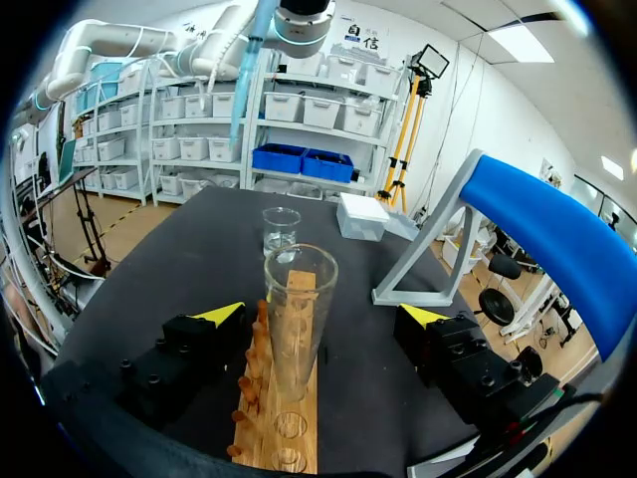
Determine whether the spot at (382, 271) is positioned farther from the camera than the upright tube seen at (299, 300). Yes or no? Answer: yes
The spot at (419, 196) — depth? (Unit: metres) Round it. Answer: Roughly 2.38 metres.
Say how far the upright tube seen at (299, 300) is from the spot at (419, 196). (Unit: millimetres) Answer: roughly 2656 millimetres
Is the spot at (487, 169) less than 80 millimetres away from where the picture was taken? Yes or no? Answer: no
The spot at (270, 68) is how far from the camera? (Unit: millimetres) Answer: Maybe 1372 millimetres.
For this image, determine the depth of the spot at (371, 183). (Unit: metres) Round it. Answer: It's roughly 1.86 metres from the lens.
